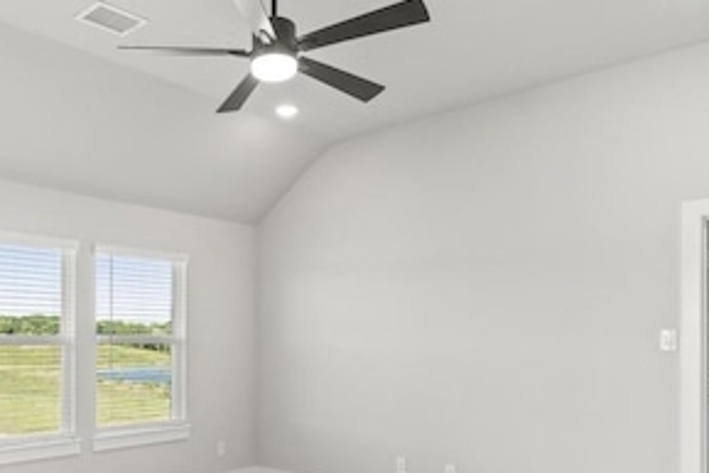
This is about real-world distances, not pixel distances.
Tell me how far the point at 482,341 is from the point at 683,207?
1.49m

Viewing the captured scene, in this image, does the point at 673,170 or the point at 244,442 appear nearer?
the point at 673,170

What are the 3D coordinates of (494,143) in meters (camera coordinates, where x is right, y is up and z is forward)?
(0.94, 0.61, 5.15)

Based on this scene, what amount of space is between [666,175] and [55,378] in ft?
14.1

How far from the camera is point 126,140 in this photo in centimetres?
479

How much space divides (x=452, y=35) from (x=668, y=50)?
1.33 metres

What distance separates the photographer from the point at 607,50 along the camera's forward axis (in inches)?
175

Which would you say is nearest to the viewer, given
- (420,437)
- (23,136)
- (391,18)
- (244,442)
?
(391,18)

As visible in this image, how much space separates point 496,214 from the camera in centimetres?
509

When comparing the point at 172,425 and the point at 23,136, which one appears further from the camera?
the point at 172,425

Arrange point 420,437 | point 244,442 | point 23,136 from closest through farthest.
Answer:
1. point 23,136
2. point 420,437
3. point 244,442

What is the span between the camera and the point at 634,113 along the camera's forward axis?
4.60 meters

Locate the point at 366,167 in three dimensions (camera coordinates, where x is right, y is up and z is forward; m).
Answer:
(0.06, 0.53, 5.82)

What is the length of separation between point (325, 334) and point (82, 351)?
207 cm

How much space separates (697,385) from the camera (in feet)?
13.6

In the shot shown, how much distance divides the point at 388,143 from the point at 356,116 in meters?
0.45

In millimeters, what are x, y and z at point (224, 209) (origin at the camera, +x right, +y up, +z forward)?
(-1197, 220, 6089)

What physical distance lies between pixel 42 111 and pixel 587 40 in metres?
3.26

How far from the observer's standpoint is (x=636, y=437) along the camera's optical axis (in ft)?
14.2

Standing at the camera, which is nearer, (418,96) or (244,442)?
(418,96)

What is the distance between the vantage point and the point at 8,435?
4.35 meters

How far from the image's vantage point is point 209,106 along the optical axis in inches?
195

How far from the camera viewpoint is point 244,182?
589 cm
